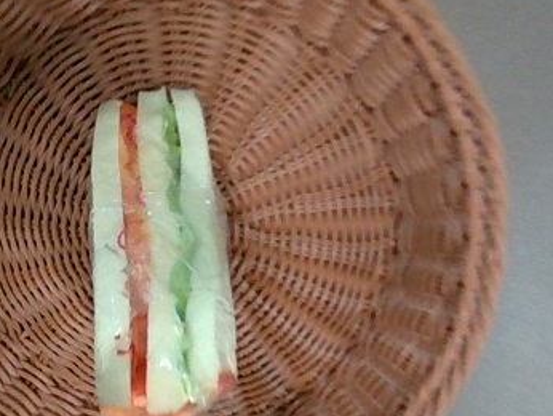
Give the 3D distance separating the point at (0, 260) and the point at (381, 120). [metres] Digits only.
0.205
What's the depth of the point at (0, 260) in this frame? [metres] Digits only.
0.313
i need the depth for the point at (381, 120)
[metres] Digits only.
0.303
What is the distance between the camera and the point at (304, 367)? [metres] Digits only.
0.320
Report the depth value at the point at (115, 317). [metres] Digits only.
0.236
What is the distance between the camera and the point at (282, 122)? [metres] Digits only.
0.309
